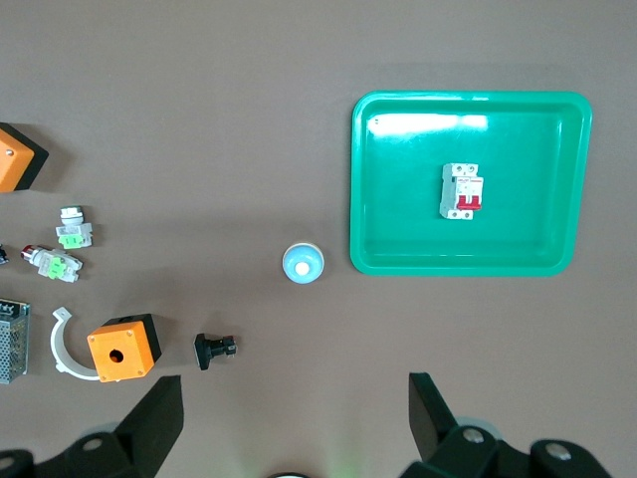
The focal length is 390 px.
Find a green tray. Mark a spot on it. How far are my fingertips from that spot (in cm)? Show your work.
Where the fingertips would meet: pixel (295, 380), depth ≈ 16.4 cm
Green tray: pixel (369, 250), depth ≈ 59.7 cm
Ahead = object depth - fingertip depth = 59.7 - 16.4 = 43.3 cm
Right of the fingertips ≈ 8.6 cm
Down from the fingertips ≈ -4.4 cm
Straight-line distance = √(ahead² + right² + down²) = √(43.3² + 8.6² + (-4.4)²) = 44.4 cm
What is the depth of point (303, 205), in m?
0.586
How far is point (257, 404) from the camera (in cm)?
65.8
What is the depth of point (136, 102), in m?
0.557
